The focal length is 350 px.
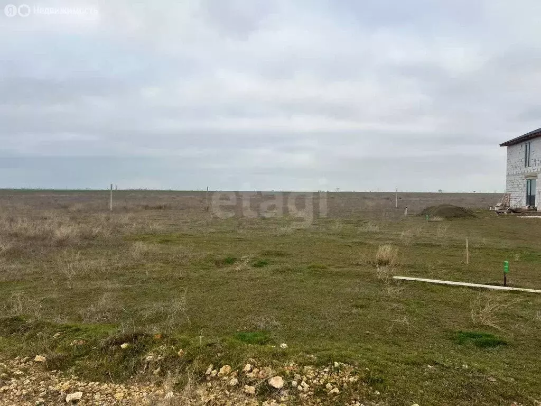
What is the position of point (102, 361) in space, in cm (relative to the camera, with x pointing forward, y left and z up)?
(423, 202, -191)

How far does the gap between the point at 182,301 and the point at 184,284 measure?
1353 mm

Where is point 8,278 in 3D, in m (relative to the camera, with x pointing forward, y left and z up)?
(7.93, 5.91, -1.70)

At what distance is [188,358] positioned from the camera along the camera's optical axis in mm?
4207

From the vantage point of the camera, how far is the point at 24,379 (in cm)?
382

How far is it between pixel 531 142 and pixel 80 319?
27700mm

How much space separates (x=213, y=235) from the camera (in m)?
15.1

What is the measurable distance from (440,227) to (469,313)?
13.7 m

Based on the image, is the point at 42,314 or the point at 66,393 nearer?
the point at 66,393

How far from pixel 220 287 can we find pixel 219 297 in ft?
2.21

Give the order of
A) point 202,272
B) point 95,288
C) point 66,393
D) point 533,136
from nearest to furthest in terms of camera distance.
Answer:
point 66,393, point 95,288, point 202,272, point 533,136

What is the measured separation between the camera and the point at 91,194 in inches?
3063

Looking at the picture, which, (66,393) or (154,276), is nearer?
(66,393)

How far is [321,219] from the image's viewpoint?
23.1 m

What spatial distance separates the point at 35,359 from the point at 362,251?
30.4 feet

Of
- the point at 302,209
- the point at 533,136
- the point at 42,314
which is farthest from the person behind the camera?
the point at 302,209

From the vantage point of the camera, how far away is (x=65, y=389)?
12.0 feet

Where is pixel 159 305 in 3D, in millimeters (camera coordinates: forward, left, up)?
(6141, 1946, -1798)

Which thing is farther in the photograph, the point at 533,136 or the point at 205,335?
the point at 533,136

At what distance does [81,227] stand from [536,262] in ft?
57.6

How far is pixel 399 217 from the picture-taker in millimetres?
24453

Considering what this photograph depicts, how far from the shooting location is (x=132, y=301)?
6578 millimetres

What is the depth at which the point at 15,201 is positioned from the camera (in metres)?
40.8
